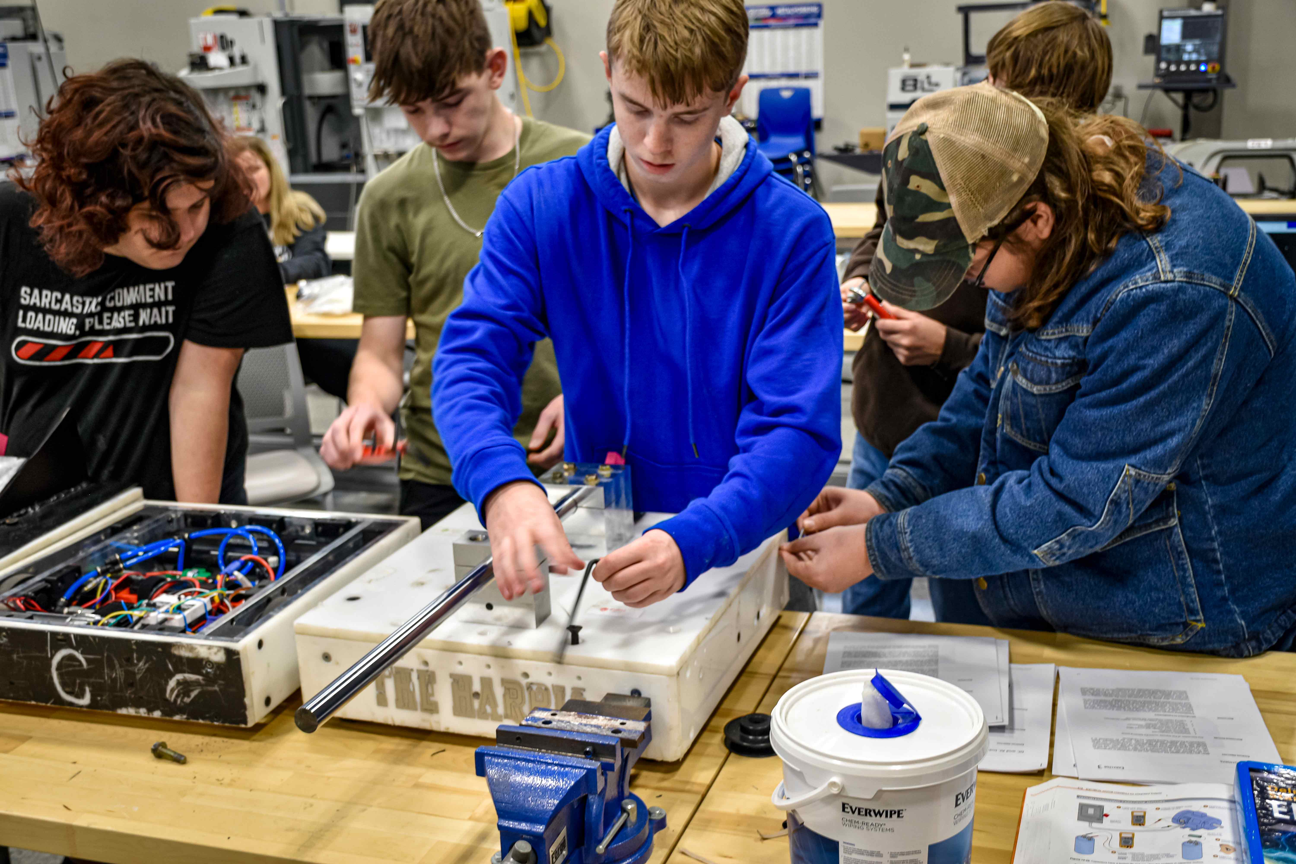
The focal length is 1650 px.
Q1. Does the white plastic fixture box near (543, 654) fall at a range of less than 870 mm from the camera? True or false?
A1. false

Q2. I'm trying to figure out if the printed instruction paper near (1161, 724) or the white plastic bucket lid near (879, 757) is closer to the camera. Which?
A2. the white plastic bucket lid

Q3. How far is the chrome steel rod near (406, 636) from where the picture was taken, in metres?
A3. approximately 1.652 m

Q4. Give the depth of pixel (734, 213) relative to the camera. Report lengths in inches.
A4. approximately 76.8 in

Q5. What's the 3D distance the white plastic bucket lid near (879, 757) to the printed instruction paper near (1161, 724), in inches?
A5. approximately 19.9 in

